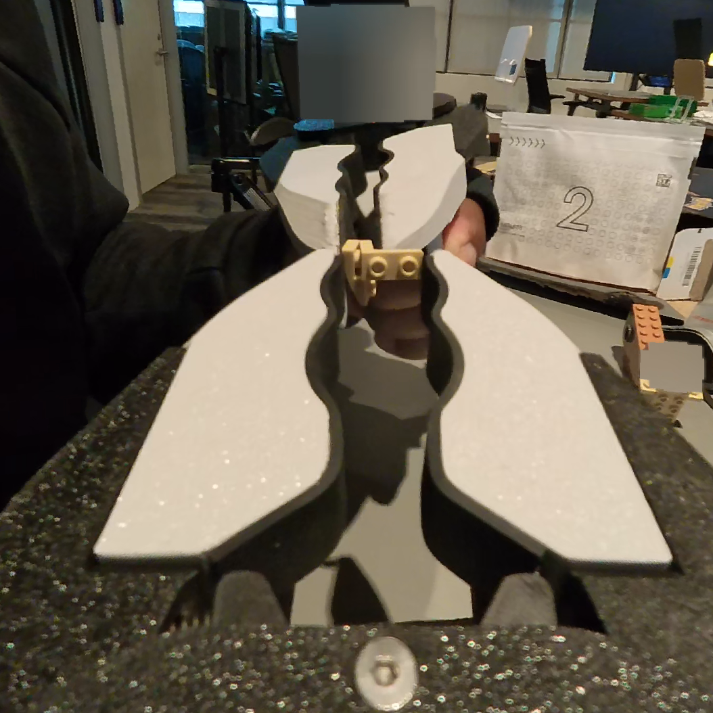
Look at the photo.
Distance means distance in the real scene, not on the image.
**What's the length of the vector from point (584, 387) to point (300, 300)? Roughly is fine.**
5 centimeters

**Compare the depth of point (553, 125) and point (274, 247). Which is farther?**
point (553, 125)

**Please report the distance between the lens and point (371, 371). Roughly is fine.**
36 centimeters

